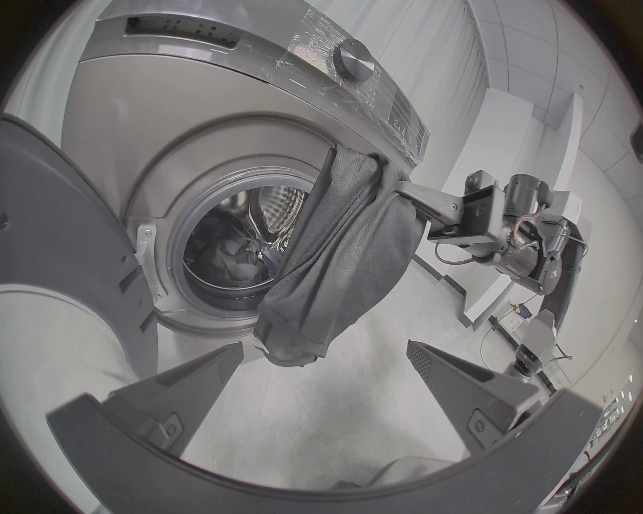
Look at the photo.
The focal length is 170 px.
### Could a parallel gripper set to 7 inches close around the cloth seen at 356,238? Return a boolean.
true

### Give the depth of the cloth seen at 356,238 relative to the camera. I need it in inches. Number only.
6.1

